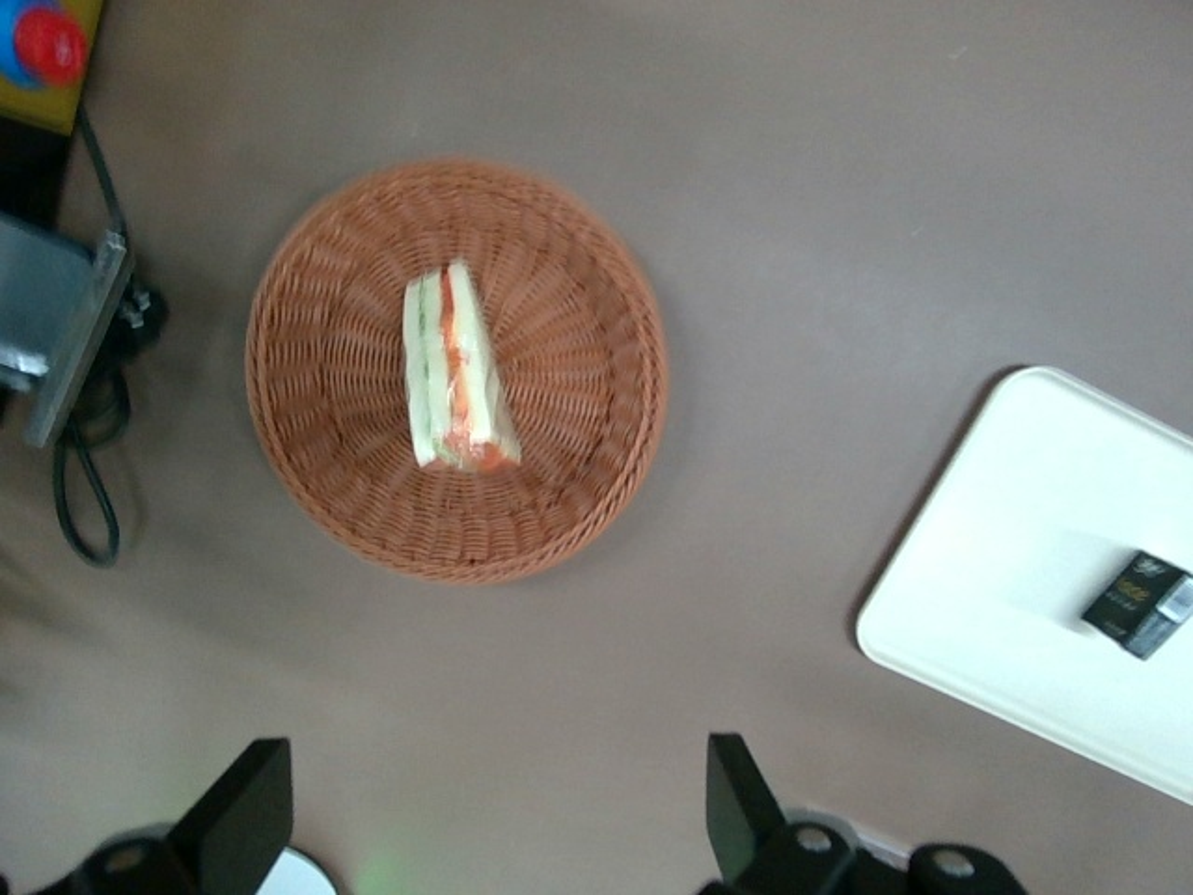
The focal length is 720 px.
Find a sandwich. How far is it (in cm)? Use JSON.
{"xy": [453, 373], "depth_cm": 45.1}
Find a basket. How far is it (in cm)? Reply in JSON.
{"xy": [558, 465], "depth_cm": 55.3}
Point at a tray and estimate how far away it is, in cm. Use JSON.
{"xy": [1005, 577], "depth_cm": 58.2}
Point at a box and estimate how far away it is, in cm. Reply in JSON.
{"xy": [1141, 601], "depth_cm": 55.0}
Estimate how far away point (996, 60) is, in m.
0.50
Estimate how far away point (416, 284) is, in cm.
49.0
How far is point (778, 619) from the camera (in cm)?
59.5
